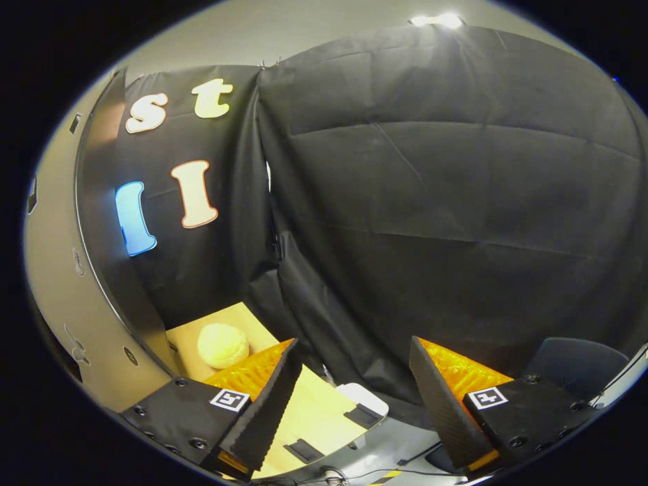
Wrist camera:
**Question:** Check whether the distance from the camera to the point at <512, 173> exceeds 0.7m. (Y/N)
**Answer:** N

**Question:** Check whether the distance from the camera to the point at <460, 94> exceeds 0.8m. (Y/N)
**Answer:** N

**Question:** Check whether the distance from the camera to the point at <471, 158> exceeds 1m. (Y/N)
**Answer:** N

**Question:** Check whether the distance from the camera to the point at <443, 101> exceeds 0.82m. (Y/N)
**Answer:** N

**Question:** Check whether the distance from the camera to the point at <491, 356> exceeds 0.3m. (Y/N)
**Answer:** Y

